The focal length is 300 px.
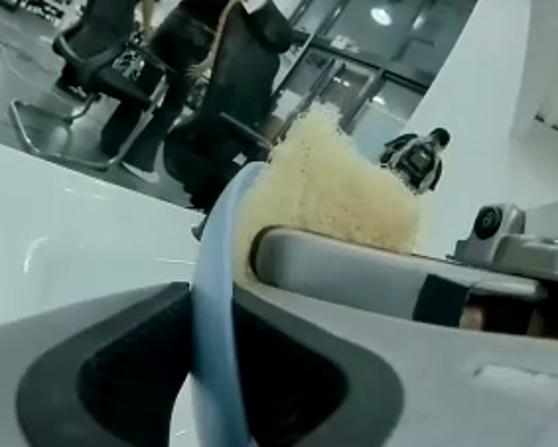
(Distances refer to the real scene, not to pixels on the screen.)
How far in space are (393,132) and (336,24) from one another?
227.9 cm

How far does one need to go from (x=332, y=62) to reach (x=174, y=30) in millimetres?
3958

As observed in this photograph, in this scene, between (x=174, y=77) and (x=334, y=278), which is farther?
(x=174, y=77)

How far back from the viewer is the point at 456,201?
11.510 feet

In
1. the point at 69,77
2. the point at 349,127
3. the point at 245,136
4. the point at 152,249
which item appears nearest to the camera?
the point at 152,249

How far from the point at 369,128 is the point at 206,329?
454.8 cm

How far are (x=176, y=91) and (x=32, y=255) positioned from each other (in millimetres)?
1345

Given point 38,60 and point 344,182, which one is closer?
point 344,182

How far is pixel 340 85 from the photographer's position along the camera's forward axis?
4.459 m

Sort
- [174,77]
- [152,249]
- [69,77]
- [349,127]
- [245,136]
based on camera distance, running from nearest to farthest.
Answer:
1. [152,249]
2. [245,136]
3. [174,77]
4. [69,77]
5. [349,127]

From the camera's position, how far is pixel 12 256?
190 mm

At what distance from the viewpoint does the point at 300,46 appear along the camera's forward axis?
4.739 m

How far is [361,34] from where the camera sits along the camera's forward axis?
4323mm

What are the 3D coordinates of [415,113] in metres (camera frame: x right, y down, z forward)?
(1.829, -1.332, 3.704)

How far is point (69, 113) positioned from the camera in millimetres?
1464

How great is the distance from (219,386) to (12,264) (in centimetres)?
21.2

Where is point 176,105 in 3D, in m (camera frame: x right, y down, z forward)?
(-0.528, -0.609, 1.408)

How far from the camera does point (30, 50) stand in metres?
1.684

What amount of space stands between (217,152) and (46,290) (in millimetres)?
735

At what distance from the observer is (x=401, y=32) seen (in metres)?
4.037

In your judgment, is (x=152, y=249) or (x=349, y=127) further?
(x=349, y=127)

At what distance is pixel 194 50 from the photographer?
4.161 feet

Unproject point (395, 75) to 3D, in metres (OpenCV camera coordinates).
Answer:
(1.810, -2.053, 4.049)
